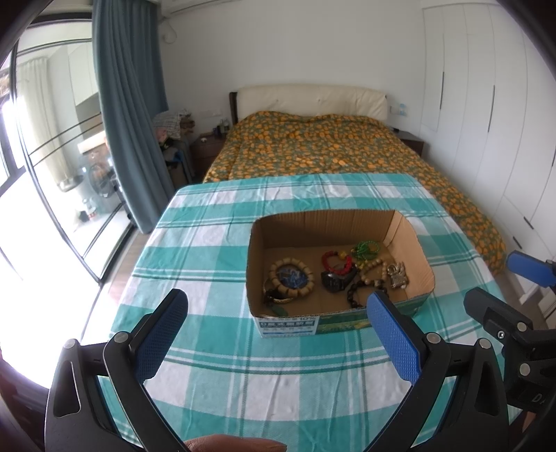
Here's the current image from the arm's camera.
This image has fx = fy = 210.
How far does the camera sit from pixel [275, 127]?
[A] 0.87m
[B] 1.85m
B
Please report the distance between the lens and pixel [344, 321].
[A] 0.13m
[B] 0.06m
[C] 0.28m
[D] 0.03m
C
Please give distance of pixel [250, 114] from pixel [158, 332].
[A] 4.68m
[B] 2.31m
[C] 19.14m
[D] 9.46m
B
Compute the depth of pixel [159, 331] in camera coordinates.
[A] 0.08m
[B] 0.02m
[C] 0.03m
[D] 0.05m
A
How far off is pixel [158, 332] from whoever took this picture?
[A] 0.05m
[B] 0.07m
B
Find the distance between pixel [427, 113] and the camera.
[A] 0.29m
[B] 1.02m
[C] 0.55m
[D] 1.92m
D
